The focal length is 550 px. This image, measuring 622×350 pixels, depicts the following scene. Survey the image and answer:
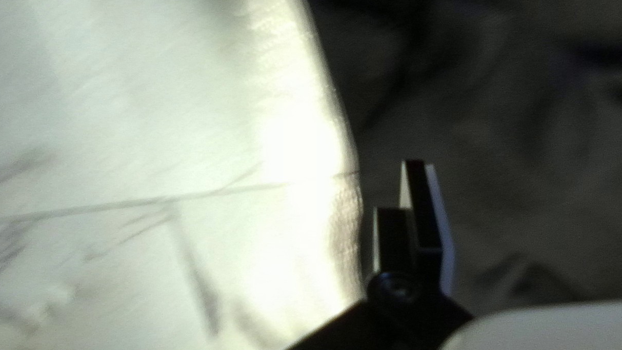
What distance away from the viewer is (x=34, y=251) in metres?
0.257

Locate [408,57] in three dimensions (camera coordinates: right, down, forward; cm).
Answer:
(3.7, -4.5, 21.0)

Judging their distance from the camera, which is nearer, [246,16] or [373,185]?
[246,16]

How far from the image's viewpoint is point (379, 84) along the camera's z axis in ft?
0.709

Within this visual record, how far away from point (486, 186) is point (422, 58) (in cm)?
5.8

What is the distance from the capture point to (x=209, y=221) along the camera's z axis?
246 mm

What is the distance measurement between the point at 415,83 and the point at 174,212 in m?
0.116

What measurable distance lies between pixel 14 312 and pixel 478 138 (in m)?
0.228

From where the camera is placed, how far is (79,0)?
21.2 centimetres

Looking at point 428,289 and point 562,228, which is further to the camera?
point 562,228

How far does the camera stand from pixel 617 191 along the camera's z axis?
0.721 feet

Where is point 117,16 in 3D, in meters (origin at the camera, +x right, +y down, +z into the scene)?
(-0.071, -0.059, 0.213)

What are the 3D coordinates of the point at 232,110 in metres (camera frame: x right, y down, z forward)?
(-0.031, -0.025, 0.225)

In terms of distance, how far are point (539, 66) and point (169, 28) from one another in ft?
0.458

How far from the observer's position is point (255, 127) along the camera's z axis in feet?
0.746

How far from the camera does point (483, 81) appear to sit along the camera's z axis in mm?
206

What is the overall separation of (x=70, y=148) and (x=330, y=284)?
12.5 centimetres

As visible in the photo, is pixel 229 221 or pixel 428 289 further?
pixel 229 221

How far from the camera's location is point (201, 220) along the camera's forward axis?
24.6cm

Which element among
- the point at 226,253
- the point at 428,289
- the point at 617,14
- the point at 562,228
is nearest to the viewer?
the point at 428,289

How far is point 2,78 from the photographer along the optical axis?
8.89 inches

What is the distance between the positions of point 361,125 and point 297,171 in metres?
0.034

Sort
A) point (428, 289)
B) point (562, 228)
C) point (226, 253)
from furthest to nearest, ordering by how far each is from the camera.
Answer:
point (226, 253) > point (562, 228) > point (428, 289)
